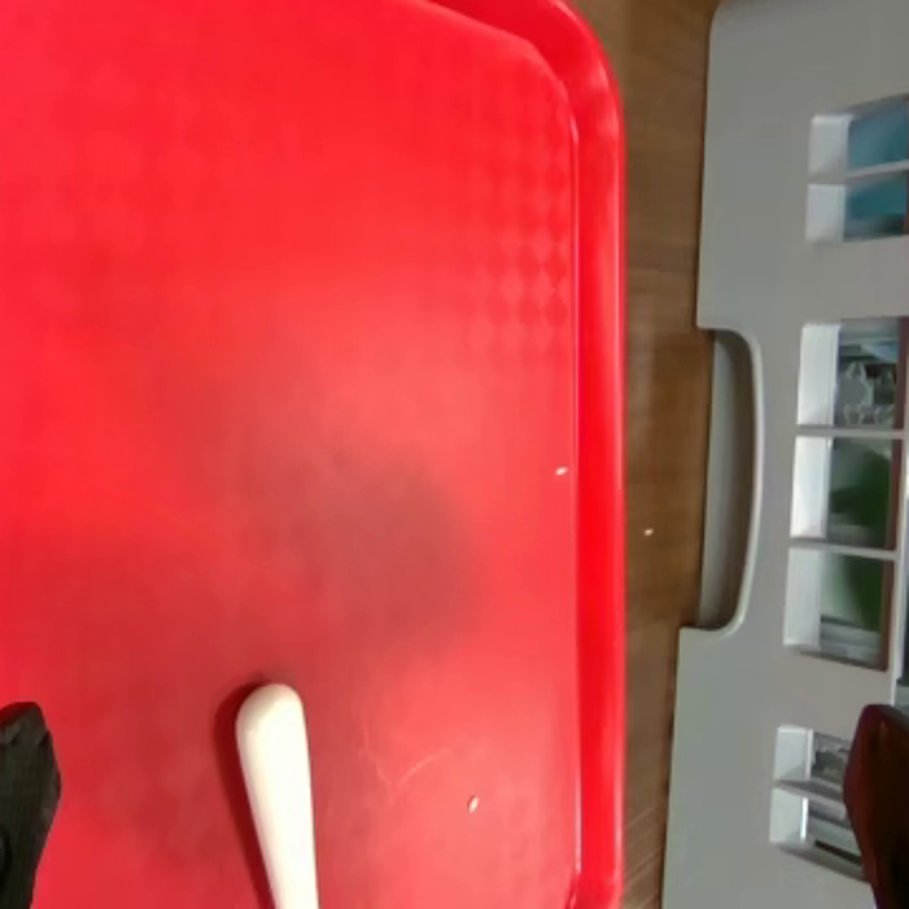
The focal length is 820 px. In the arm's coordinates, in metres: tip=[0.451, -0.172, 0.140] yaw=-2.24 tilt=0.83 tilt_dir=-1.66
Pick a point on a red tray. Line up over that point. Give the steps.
Red tray: pixel (135, 273)
Going straight down, the gripper lands at: (51, 569)
Error right in the image: about 0.021 m
Error up in the image: about 0.077 m
Image right, in the arm's axes = (cos(yaw), sin(yaw)) = (cos(-2.24), sin(-2.24)) = (-0.620, -0.784)
Image up, in the arm's axes = (-sin(yaw), cos(yaw)) = (0.784, -0.620)
Move = error right * image right + error up * image up = 0.021 * (-0.620, -0.784) + 0.077 * (0.784, -0.620) = (0.047, -0.064) m
Goal = tip + move = (0.451, -0.172) + (0.047, -0.064) = (0.498, -0.236) m
Distance to move = sqrt(0.047^2 + (-0.064)^2) = 0.079 m
Lined up before the move (within 0.02 m)? 0.079 >= 0.02, so no
